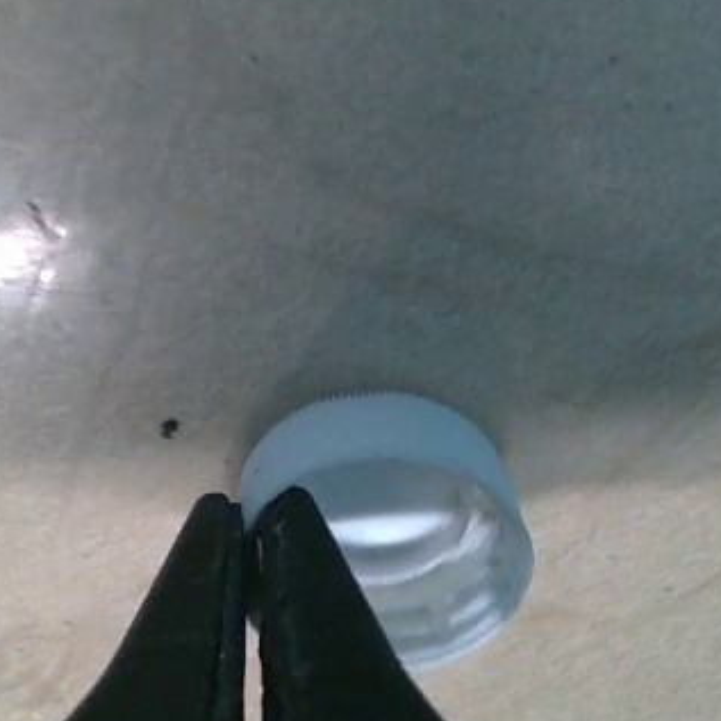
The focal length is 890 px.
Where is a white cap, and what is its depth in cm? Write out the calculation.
Position in the image: (410, 487)
Opposite edges: (294, 414), (512, 610)
Apparent size = sqrt((512 - 294)^2 + (610 - 414)^2) = 293 px
True size: about 3.3 cm
Depth = focal length * true size / apparent size = 890 * 3.3 / 293 = 10.0 cm
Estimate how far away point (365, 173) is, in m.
0.084
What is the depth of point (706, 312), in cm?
8.9
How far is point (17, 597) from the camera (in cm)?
11.2
